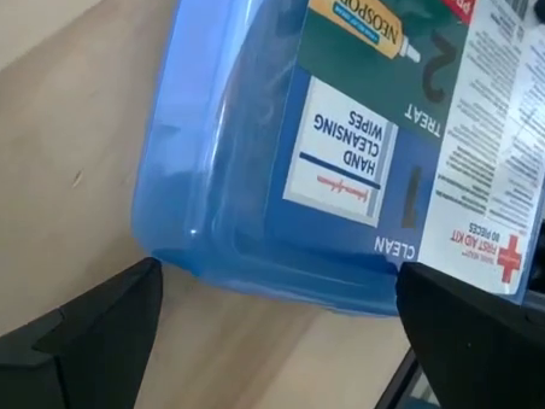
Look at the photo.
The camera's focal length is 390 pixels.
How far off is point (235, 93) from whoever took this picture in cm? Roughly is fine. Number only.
8
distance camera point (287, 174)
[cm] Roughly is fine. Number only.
9
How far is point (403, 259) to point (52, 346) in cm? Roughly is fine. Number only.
9
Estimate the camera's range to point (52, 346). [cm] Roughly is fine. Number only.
6
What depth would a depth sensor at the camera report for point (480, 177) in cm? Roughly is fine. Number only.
14
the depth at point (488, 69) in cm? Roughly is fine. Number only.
13
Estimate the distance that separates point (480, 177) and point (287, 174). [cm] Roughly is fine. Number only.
8
